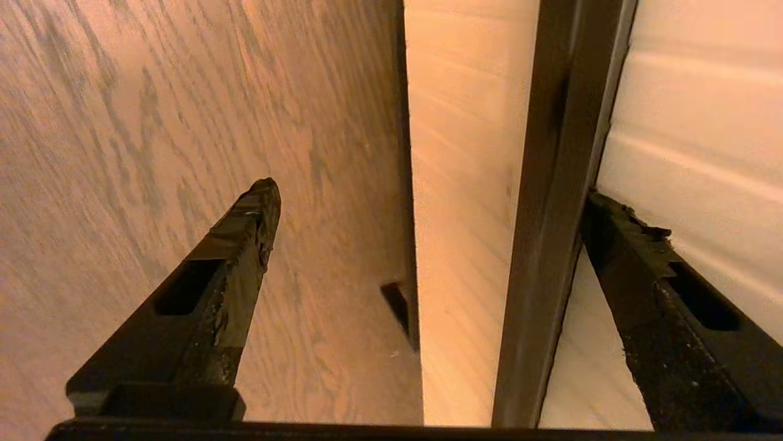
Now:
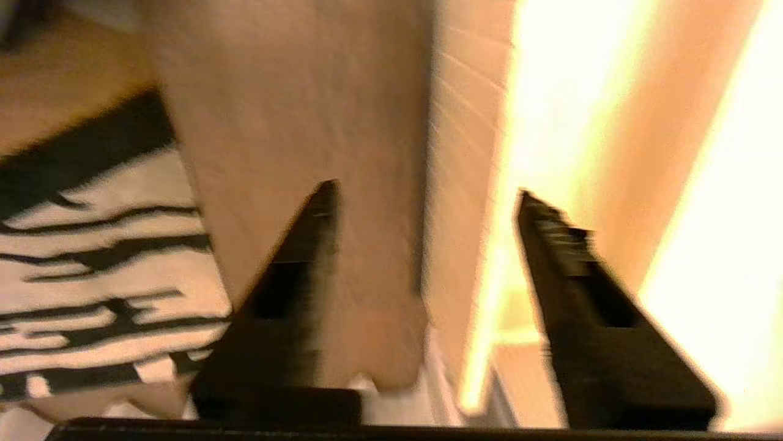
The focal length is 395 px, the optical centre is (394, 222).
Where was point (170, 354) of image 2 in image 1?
out of view
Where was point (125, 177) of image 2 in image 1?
out of view
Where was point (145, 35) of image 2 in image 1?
out of view
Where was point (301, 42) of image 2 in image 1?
[43, 140]
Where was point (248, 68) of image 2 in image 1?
out of view
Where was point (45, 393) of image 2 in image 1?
out of view
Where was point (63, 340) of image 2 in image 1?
out of view
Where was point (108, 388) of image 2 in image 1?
out of view
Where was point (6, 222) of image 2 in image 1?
out of view
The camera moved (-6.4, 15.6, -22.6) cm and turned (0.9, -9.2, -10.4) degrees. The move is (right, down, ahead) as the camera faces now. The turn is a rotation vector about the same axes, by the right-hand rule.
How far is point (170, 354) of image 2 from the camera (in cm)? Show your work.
Same point in image 1: out of view, so can't triangulate
Depth by eye ≈ 78.7 cm
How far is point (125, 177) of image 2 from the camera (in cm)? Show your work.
Same point in image 1: out of view, so can't triangulate
Depth by eye ≈ 59.5 cm
